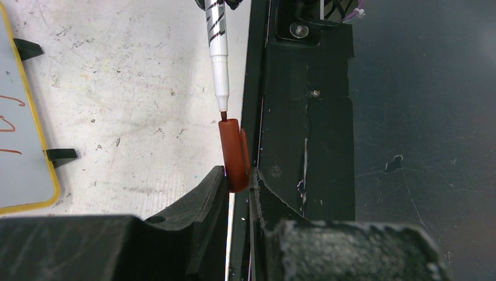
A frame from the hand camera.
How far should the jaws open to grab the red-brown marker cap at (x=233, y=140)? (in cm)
Approx. 1.4 centimeters

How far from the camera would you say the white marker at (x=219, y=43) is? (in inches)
Approx. 5.1 inches

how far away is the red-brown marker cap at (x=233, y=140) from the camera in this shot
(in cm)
Approx. 13.8 centimeters

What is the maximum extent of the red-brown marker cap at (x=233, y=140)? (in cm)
Approx. 4.0 centimeters

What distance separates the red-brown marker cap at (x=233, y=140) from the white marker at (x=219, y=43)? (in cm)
Approx. 5.1 centimeters

